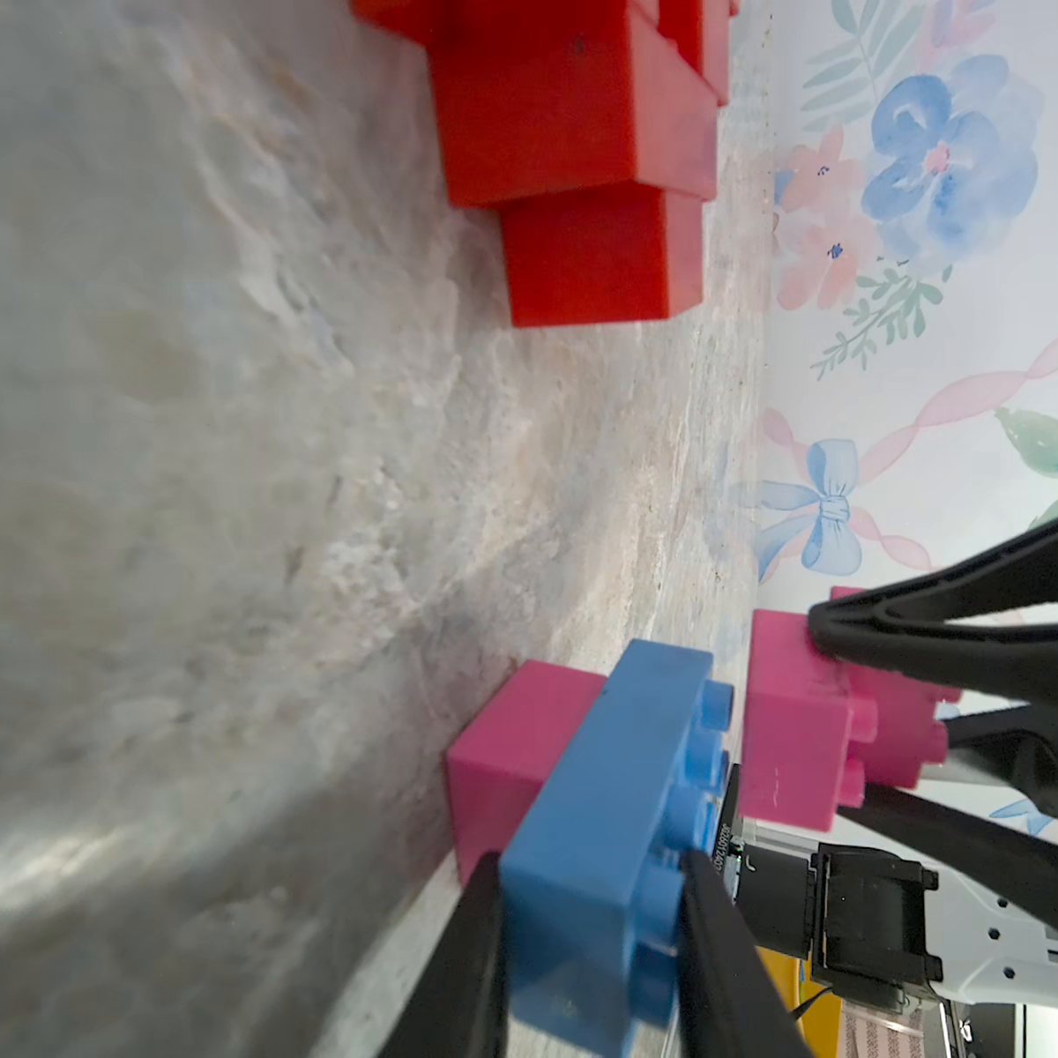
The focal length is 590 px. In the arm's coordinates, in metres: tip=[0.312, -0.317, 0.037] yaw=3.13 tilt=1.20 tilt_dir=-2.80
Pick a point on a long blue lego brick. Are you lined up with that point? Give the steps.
Long blue lego brick: at (611, 807)
Where the gripper would land, going straight down: (484, 842)
Gap right in the image ≈ -0.004 m
Gap up in the image ≈ 0.014 m
Image right, in the arm's axes = (cos(yaw), sin(yaw)) = (cos(3.13), sin(3.13)) = (-1.000, 0.012)
Image up, in the arm's axes = (-sin(yaw), cos(yaw)) = (-0.012, -1.000)
Move = gap right * image right + gap up * image up = -0.004 * (-1.000, 0.012) + 0.014 * (-0.012, -1.000) = (0.004, -0.014) m
New position = tip + move = (0.312, -0.317) + (0.004, -0.014) = (0.316, -0.331) m
Length of the move = sqrt(0.004^2 + (-0.014)^2) = 0.015 m
Lined up (within 0.02 m)? 0.015 < 0.02, so yes
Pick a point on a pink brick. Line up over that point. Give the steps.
Pink brick: at (514, 752)
Where the gripper would land, going straight down: (484, 842)
Gap right in the image ≈ 0.003 m
Gap up in the image ≈ 0.015 m
Image right, in the arm's axes = (cos(yaw), sin(yaw)) = (cos(3.13), sin(3.13)) = (-1.000, 0.012)
Image up, in the arm's axes = (-sin(yaw), cos(yaw)) = (-0.012, -1.000)
Move = gap right * image right + gap up * image up = 0.003 * (-1.000, 0.012) + 0.015 * (-0.012, -1.000) = (-0.003, -0.015) m
New position = tip + move = (0.312, -0.317) + (-0.003, -0.015) = (0.309, -0.332) m
Length of the move = sqrt((-0.003)^2 + (-0.015)^2) = 0.015 m
Lined up before the move (within 0.02 m)? 0.015 < 0.02, so yes
